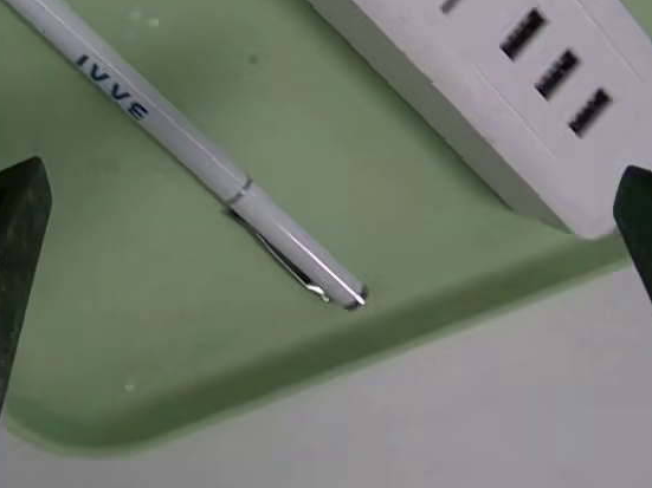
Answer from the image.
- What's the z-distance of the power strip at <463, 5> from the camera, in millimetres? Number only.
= 176
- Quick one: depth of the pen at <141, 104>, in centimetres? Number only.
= 17.8
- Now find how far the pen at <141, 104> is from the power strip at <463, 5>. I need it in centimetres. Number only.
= 7.9
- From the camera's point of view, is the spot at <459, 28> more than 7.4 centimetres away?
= Yes
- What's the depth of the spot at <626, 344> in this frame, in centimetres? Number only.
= 26.3
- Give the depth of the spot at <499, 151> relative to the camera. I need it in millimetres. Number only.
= 191
